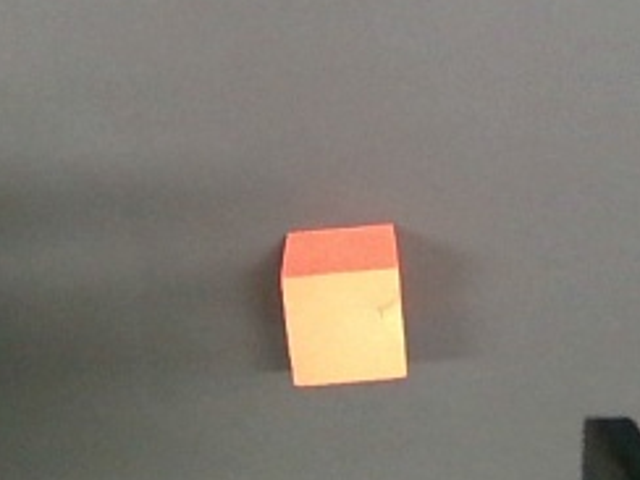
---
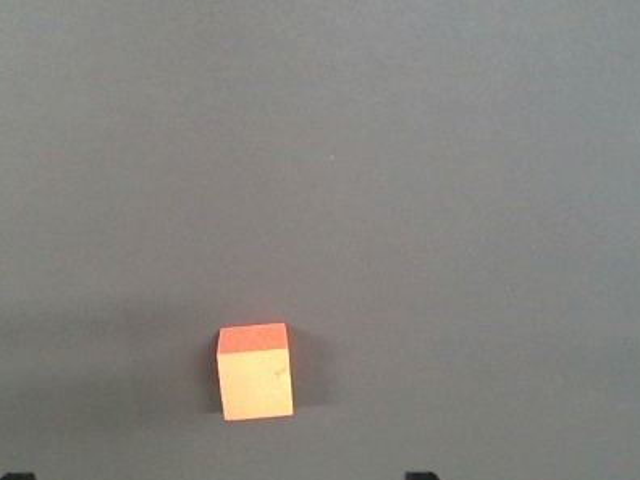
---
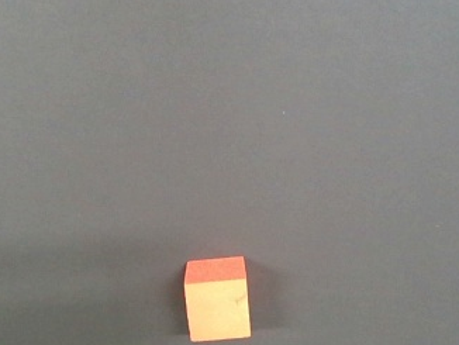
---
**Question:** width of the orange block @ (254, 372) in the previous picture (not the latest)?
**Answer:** 6.1 cm

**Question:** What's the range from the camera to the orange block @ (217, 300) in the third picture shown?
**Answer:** 52.7 cm

